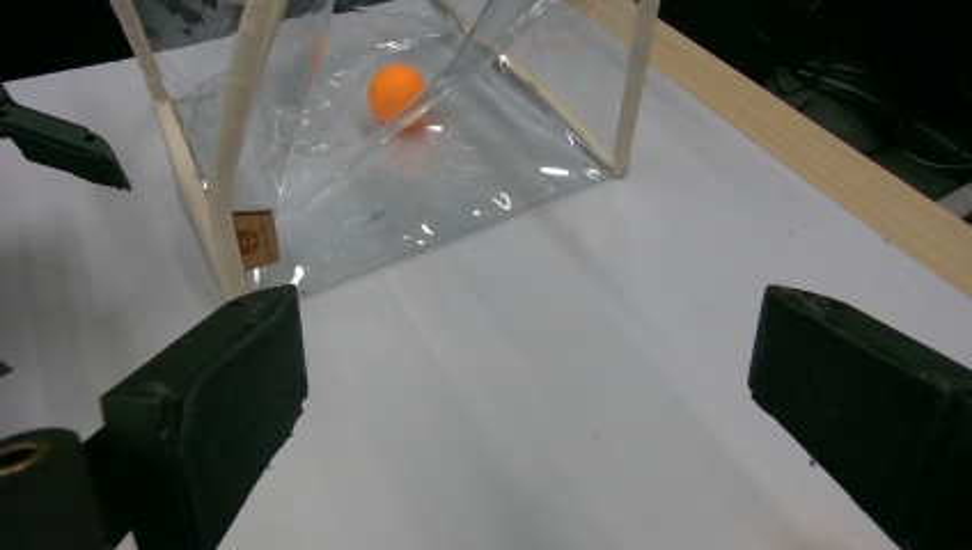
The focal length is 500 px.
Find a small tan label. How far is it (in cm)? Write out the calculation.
Pixel: (253, 241)
Endpoints: (240, 241), (275, 234)
Size in pixels = √((275 − 240)² + (241 − 234)²) = 36 px
Physical size ≈ 1.6 cm
Depth = focal length × physical size ÷ size in pixels = 500 × 1.6 ÷ 36 = 22.2 cm
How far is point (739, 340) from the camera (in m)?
0.26
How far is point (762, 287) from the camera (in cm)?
28.0
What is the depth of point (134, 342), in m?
0.24
